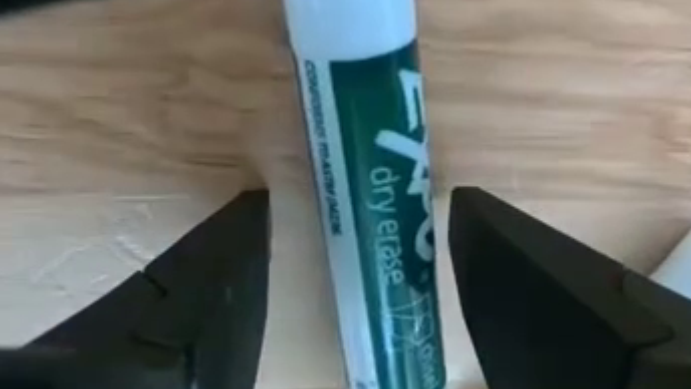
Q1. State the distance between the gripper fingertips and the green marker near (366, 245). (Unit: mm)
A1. 18

